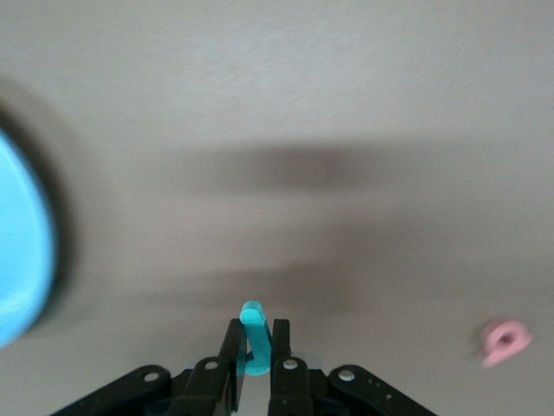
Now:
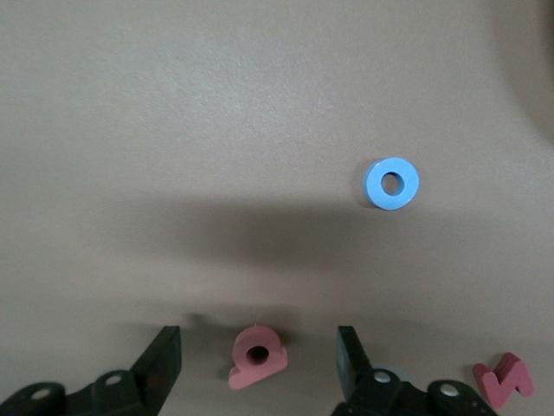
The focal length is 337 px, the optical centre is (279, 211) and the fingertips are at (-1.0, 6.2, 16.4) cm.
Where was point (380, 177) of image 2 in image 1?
out of view
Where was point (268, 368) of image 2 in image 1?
[515, 348]
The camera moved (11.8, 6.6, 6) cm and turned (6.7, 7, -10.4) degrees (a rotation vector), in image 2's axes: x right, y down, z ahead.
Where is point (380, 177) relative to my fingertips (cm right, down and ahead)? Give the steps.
In image 1: out of view, so can't triangulate
Estimated depth ~ 15.8 cm
Right of the camera = (x - centre x) * depth / focal length = (380 - 279) * 15.8 / 337 = 4.7 cm
Down from the camera = (y - centre y) * depth / focal length = (177 - 211) * 15.8 / 337 = -1.6 cm
From the fingertips = (right, down, depth) - fingertips = (4.7, -1.6, 15.8) - (-1.0, 6.2, 16.4) = (5.7, -7.8, -0.6) cm
Between the fingers? no
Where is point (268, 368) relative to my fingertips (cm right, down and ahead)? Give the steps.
In image 1: (515, 348)
Lens distortion: small
With the camera's turn undone = (515, 348) rotated by (-6.7, -7, 10.4) degrees = (440, 422)
Parallax in x = 440 - 268 = 172 px
Pixels from centre = 440 - 279 = 161 px
Depth = (focal length * move right - pixels from centre * move ahead) / parallax = (337 * 11.8 - 161 * 6) / 172 = (3976.6 - 966) / 172 = 3010.6 / 172 = 17.5 cm
Right of the camera = (x - centre x) * depth / focal length = (268 - 279) * 17.5 / 337 = -0.6 cm
Down from the camera = (y - centre y) * depth / focal length = (368 - 211) * 17.5 / 337 = 8.2 cm
From the fingertips = (right, down, depth) - fingertips = (-0.6, 8.2, 17.5) - (-1.0, 6.2, 16.4) = (0.4, 2.0, 1.1) cm
Between the fingers? no
